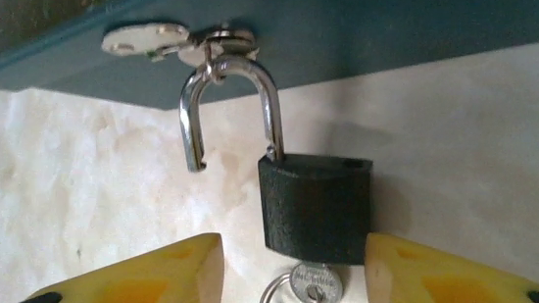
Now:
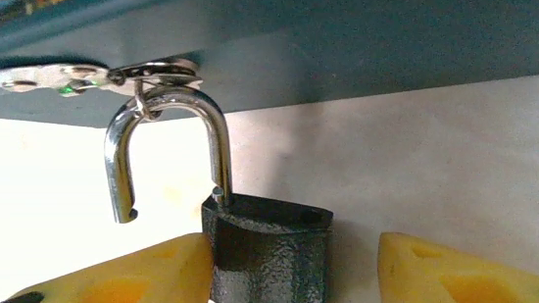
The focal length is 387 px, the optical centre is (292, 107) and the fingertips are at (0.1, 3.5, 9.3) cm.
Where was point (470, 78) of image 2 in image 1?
[493, 45]
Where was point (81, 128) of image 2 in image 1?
[155, 109]
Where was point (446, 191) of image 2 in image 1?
[477, 145]
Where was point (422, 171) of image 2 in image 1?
[456, 129]
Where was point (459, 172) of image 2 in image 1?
[489, 128]
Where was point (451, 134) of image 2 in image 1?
[481, 96]
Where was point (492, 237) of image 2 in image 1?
[520, 185]
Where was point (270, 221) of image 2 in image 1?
[317, 169]
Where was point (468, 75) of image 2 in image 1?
[489, 41]
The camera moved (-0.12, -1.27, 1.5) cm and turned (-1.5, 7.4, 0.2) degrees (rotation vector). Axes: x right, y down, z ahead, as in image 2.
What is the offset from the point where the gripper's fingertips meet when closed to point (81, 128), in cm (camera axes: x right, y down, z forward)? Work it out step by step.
Match in image 1: (155, 109)
Lens distortion: small
Corrected for the turn = (155, 109) rotated by (1.5, -7.4, -0.2) degrees = (96, 99)
Disparity in y = 99 - 128 = -29 px
Pixels from centre = 99 - 107 = -8 px
Depth = (focal length * move down - pixels from centre * move ahead) / disparity = (387 * (-1.27) - (-8) * 1.5) / (-29) = (-491.49 - (-12)) / (-29) = -479.49 / (-29) = 16.5 cm
Right of the camera = (x - centre x) * depth / focal length = (81 - 292) * 16.5 / 387 = -9.0 cm
Down from the camera = (y - centre y) * depth / focal length = (128 - 107) * 16.5 / 387 = 0.9 cm
From the fingertips = (right, down, depth) - fingertips = (-9.0, 0.9, 16.5) - (0.1, 3.5, 9.3) = (-9.1, -2.6, 7.2) cm
Between the fingers? no
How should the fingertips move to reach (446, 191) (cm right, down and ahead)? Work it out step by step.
Match in image 1: (477, 145)
Lens distortion: small
Corrected for the turn = (477, 145) rotated by (1.5, -7.4, -0.2) degrees = (419, 133)
Disparity in y = 133 - 191 = -58 px
Pixels from centre = 133 - 107 = 26 px
Depth = (focal length * move down - pixels from centre * move ahead) / disparity = (387 * (-1.27) - 26 * 1.5) / (-58) = (-491.49 - 39) / (-58) = -530.49 / (-58) = 9.1 cm
Right of the camera = (x - centre x) * depth / focal length = (446 - 292) * 9.1 / 387 = 3.6 cm
Down from the camera = (y - centre y) * depth / focal length = (191 - 107) * 9.1 / 387 = 2.0 cm
From the fingertips = (right, down, depth) - fingertips = (3.6, 2.0, 9.1) - (0.1, 3.5, 9.3) = (3.5, -1.5, -0.2) cm
Between the fingers? maybe
